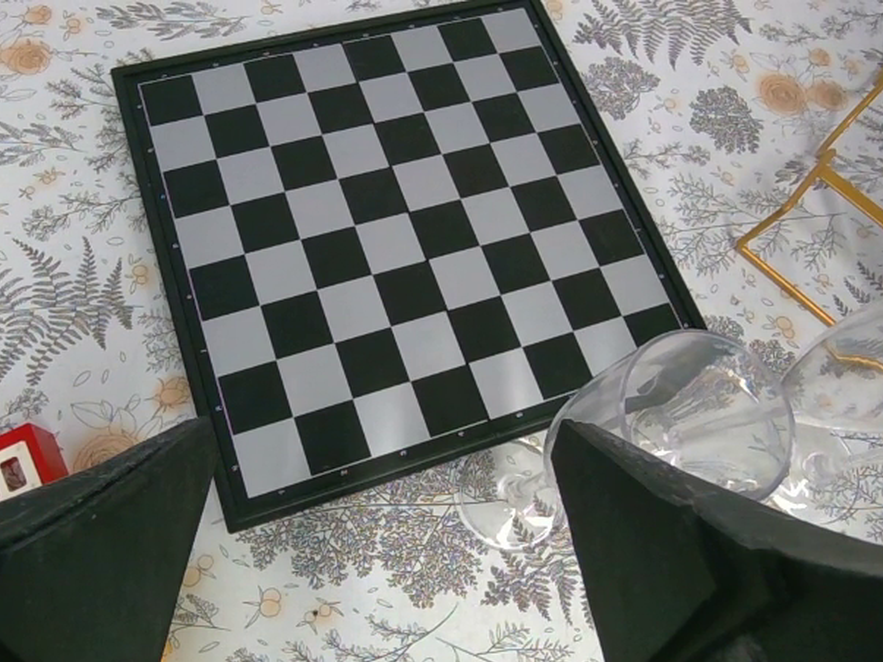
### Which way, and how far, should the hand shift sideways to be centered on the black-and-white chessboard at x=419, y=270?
Estimate: 2.0 cm to the right.

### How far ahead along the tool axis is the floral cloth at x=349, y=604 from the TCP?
Approx. 3.9 cm.

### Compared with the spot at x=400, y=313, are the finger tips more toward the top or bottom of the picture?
The finger tips are nearer the bottom of the picture than the spot at x=400, y=313.

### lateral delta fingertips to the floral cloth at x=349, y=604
Roughly 2.0 cm to the left.

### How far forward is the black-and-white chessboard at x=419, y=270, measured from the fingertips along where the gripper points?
About 21.4 cm, forward only.

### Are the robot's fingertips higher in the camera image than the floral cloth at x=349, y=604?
Yes.

